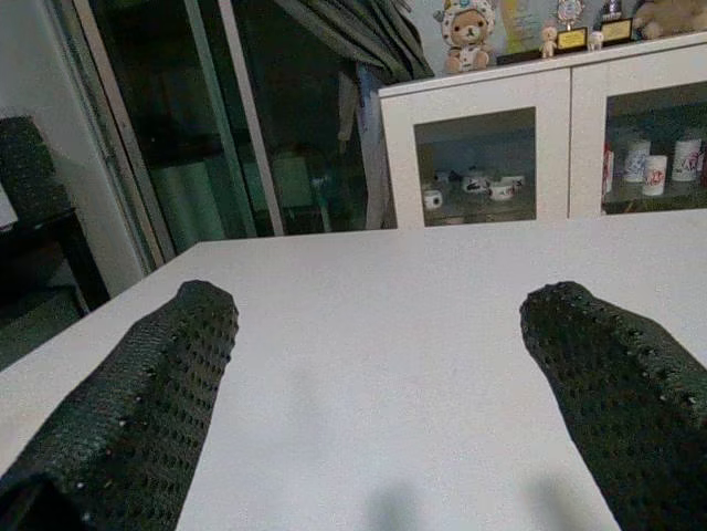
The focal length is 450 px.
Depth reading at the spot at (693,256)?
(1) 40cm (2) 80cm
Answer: 1
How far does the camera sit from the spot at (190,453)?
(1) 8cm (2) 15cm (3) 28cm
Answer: 1
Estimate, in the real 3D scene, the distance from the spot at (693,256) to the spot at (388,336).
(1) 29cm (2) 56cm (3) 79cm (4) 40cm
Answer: 1
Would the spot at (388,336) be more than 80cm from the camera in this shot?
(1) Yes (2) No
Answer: 2
